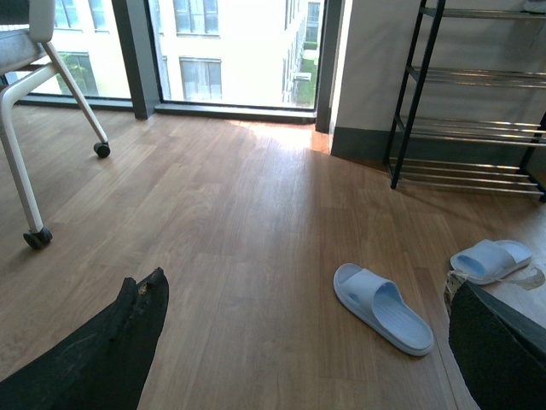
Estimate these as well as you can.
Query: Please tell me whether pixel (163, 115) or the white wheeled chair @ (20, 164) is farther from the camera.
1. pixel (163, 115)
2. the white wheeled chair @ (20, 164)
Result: 1. pixel (163, 115)
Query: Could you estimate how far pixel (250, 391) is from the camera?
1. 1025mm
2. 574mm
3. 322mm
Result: 2. 574mm
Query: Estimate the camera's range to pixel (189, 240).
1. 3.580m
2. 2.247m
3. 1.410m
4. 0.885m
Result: 4. 0.885m
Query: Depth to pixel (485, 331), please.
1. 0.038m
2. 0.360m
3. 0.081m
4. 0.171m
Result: 3. 0.081m
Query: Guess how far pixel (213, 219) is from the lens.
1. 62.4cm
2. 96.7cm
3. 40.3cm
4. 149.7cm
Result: 2. 96.7cm
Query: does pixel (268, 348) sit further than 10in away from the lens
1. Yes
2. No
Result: 1. Yes
